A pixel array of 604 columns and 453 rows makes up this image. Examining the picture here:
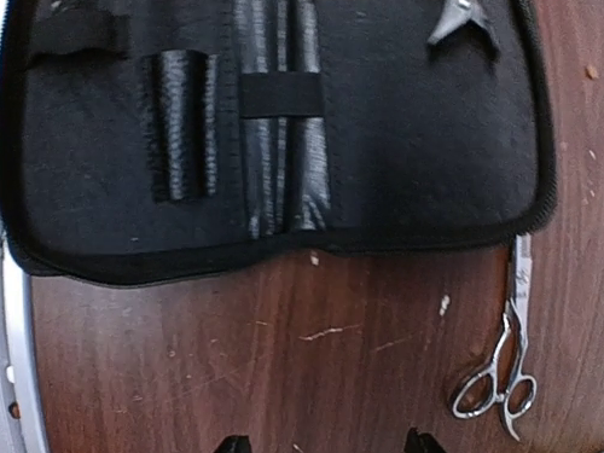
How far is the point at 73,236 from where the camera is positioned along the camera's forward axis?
0.13 meters

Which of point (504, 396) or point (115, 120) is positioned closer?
point (115, 120)

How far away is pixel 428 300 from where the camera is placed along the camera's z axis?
17.5cm

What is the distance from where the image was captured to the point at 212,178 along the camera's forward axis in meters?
0.14

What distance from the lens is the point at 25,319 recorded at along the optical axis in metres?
0.14

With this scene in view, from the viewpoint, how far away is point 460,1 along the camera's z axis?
0.399 ft

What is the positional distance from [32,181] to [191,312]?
0.08 m

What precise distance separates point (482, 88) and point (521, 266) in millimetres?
89

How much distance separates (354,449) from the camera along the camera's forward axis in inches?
6.85

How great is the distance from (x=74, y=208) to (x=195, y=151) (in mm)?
48

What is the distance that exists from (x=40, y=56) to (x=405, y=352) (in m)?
0.19

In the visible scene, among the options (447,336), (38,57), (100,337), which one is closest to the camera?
(38,57)

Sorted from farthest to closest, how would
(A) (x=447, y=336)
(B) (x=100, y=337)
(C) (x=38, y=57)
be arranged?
(A) (x=447, y=336) > (B) (x=100, y=337) > (C) (x=38, y=57)

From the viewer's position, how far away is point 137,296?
0.504ft

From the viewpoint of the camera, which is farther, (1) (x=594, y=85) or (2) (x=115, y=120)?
(1) (x=594, y=85)

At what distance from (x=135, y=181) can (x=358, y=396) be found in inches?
5.10

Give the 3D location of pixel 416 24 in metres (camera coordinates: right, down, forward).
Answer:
(0.043, -0.077, 0.140)

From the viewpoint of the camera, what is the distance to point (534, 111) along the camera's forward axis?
13.3cm

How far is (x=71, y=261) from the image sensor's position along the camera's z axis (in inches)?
5.05

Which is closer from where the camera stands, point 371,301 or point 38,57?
point 38,57

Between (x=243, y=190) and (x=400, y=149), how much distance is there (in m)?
0.06

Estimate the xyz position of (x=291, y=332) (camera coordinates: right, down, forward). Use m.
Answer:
(-0.004, 0.044, 0.165)

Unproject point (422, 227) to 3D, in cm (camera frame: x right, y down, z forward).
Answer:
(4.4, 0.0, 14.7)
